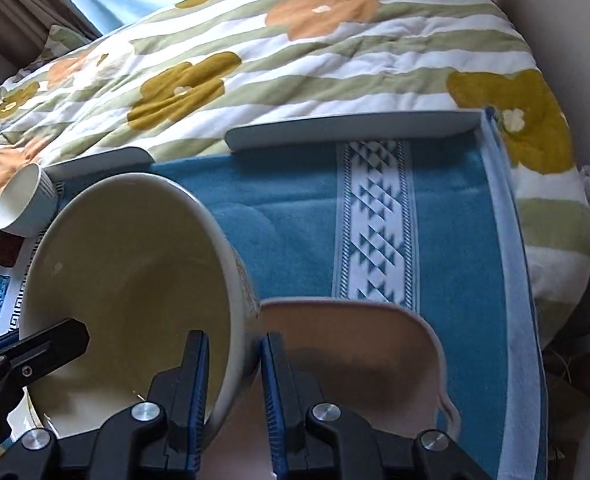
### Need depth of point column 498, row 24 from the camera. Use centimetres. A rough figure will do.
60 centimetres

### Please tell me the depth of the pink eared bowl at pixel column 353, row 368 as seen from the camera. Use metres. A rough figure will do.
0.24 metres

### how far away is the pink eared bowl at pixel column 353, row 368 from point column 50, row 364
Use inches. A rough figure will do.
7 inches

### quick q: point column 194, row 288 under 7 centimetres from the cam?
no

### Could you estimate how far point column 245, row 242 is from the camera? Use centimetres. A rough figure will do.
32 centimetres

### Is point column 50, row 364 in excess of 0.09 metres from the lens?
yes

